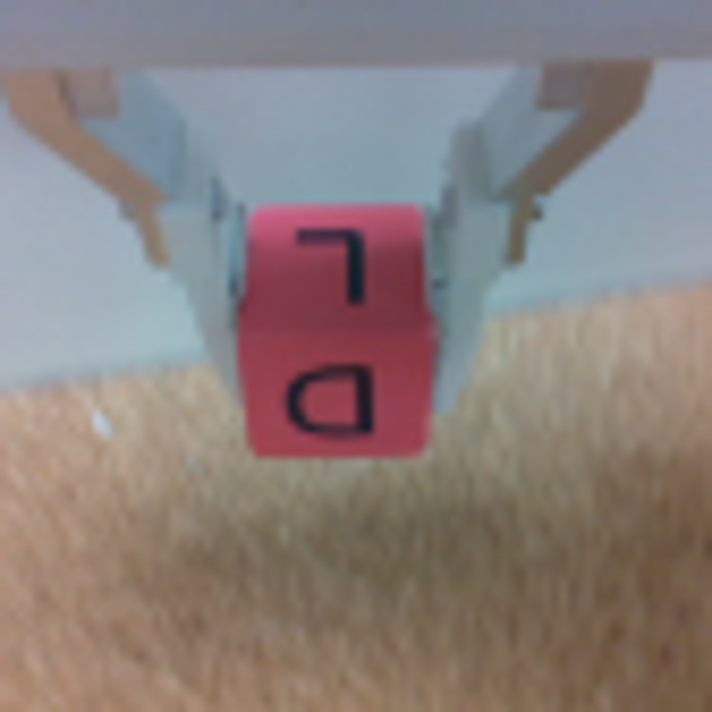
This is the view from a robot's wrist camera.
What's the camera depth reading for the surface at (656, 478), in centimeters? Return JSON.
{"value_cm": 27.2}

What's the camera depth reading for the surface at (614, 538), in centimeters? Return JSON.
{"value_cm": 25.7}

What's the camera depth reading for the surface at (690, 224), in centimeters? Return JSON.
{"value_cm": 31.3}

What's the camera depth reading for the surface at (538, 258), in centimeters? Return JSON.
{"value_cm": 30.9}

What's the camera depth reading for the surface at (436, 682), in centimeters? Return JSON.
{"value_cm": 22.8}

